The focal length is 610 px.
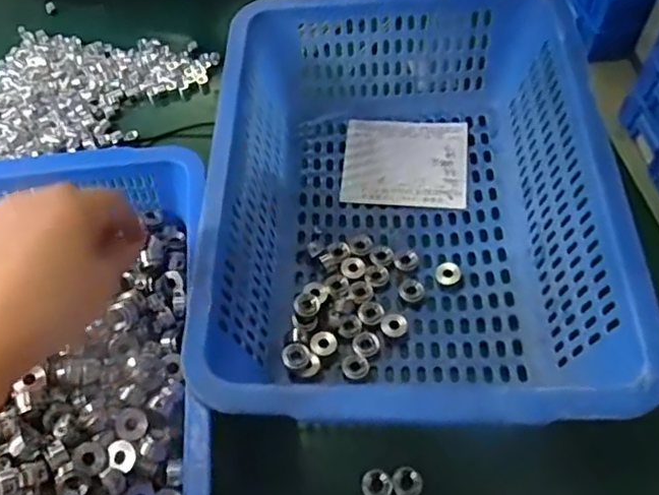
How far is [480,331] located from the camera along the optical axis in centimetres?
47.1

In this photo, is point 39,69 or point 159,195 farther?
point 39,69

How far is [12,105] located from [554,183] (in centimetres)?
51.5

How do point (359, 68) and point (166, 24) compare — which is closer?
point (359, 68)

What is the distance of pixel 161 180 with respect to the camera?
0.470 m

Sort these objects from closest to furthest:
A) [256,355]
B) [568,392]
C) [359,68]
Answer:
[568,392]
[256,355]
[359,68]

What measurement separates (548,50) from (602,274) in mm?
202

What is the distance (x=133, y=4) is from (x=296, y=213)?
39.8 cm

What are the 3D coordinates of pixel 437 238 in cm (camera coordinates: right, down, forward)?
(9.2, -0.8, 52.4)

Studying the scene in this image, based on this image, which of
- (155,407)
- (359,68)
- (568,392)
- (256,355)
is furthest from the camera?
(359,68)

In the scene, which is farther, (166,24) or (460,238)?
(166,24)

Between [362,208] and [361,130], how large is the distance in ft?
0.281

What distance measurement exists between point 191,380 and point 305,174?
257 mm

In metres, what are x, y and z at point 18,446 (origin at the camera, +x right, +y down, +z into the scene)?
(-0.184, 0.118, 0.352)

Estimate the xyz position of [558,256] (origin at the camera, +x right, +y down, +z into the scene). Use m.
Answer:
(0.161, 0.006, 0.439)

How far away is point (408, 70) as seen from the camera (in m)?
0.558

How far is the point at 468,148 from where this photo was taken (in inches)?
22.10

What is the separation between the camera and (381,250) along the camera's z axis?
510mm

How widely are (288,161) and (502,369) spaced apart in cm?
25.2

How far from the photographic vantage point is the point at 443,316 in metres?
0.482

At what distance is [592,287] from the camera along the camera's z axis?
15.51 inches

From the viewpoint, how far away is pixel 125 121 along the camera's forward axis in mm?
611

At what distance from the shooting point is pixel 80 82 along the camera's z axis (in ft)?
2.042
